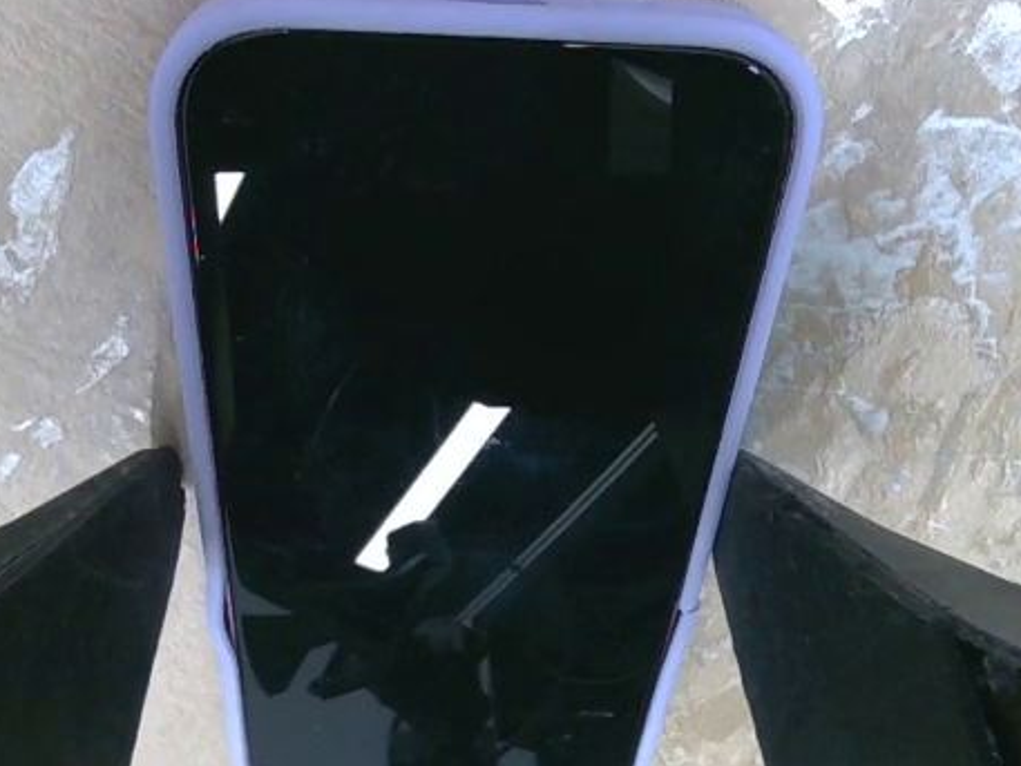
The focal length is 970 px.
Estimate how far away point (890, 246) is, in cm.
12.9
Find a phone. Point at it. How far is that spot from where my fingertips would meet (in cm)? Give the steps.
Where the fingertips would meet: at (439, 527), depth: about 14.8 cm
Phone: at (483, 173), depth: about 11.4 cm
Forward = object depth - fingertip depth = 11.4 - 14.8 = -3.4 cm
Right of the fingertips: about 0.6 cm
Down from the fingertips: about -4.7 cm
Distance = sqrt(forward^2 + right^2 + down^2) = sqrt((-3.4)^2 + 0.6^2 + (-4.7)^2) = 5.8 cm
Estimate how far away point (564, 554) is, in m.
0.146
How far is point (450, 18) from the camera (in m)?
0.106
